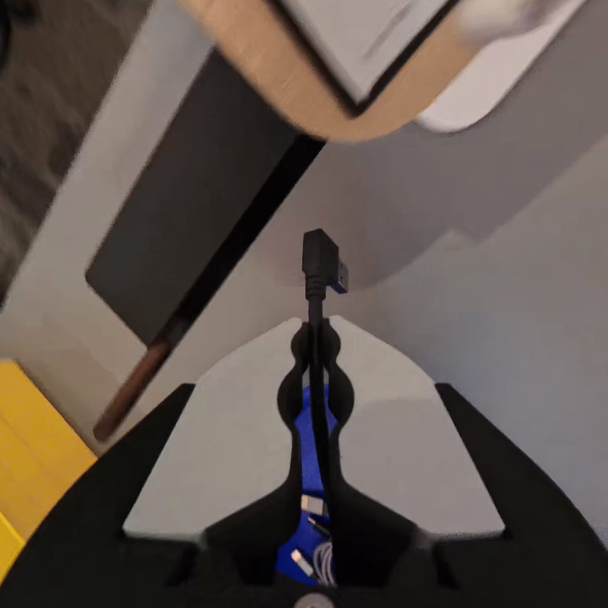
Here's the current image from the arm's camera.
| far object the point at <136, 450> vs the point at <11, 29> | the point at <11, 29> |
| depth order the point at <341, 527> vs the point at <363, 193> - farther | the point at <363, 193> |
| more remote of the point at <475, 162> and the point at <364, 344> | the point at <475, 162> |
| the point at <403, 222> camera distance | 28 centimetres |
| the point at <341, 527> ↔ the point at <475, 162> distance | 25 centimetres |
